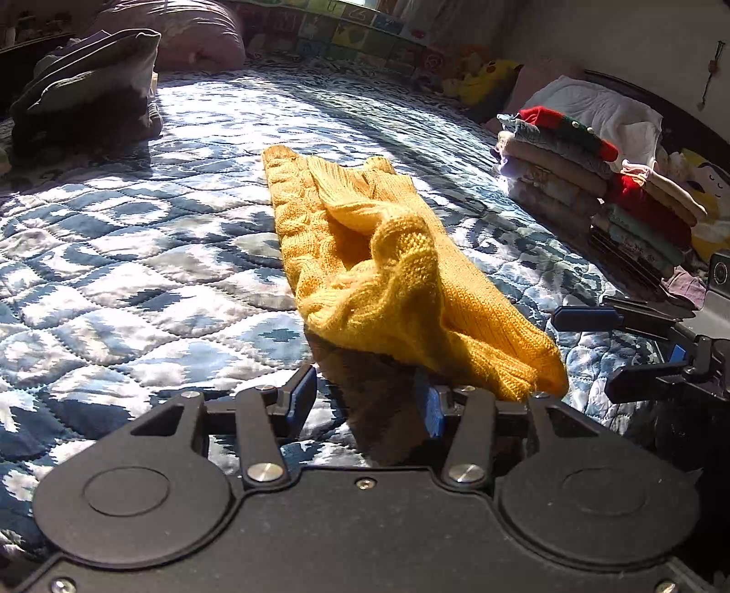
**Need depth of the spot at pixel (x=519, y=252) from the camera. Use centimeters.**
Approx. 41 cm.

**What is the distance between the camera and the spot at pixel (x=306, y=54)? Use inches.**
Approx. 55 in.

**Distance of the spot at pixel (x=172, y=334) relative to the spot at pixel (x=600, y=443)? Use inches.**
Approx. 8 in.

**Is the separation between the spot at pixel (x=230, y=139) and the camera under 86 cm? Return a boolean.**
True

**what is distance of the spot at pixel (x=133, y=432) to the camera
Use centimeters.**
Approx. 7 cm.

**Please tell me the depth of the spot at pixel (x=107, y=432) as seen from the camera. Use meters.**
Approx. 0.12 m.

